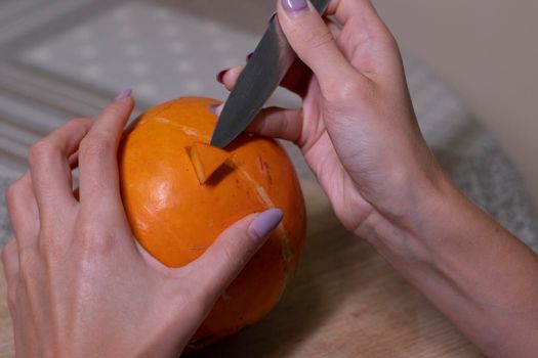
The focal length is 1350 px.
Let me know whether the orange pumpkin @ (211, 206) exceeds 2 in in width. Yes.
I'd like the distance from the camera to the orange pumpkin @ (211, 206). 74.5 cm.
